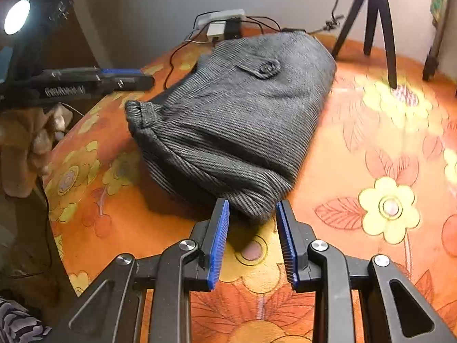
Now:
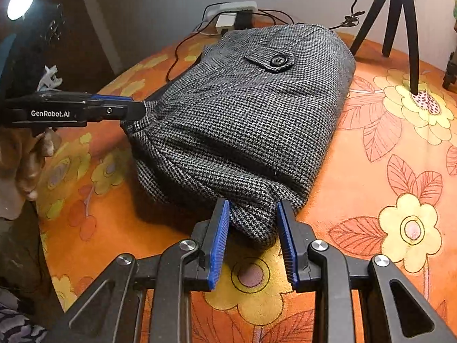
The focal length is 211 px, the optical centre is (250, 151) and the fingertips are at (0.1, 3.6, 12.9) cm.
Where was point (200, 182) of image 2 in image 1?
[205, 172]
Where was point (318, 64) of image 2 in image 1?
[301, 70]
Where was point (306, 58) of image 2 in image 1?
[290, 64]
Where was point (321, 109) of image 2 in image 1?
[304, 108]
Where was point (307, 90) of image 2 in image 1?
[292, 92]
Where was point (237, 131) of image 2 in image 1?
[235, 129]
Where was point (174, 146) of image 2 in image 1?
[181, 142]
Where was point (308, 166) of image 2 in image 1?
[294, 156]
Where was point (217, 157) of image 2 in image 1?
[218, 151]
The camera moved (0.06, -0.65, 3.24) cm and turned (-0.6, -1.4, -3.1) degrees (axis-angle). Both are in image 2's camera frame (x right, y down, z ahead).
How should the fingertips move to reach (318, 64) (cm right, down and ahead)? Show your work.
Match in image 1: (301, 70)
Lens distortion: too large to triangulate
Depth by eye ~ 18.5 cm
Right of the camera ~ 6.6 cm
Down from the camera ~ -8.5 cm
Offset = (right, down, depth) - fingertips = (6.6, -8.5, 18.5) - (0.1, 3.6, 12.9) = (6.5, -12.1, 5.6) cm
If I closed now, would that point be between the fingertips? no
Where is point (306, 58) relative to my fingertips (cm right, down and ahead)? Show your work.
Match in image 1: (290, 64)
Lens distortion: too large to triangulate
Depth by eye ~ 18.9 cm
Right of the camera ~ 5.6 cm
Down from the camera ~ -9.3 cm
Offset = (right, down, depth) - fingertips = (5.6, -9.3, 18.9) - (0.1, 3.6, 12.9) = (5.5, -12.9, 6.0) cm
If I closed now, would that point be between the fingertips? no
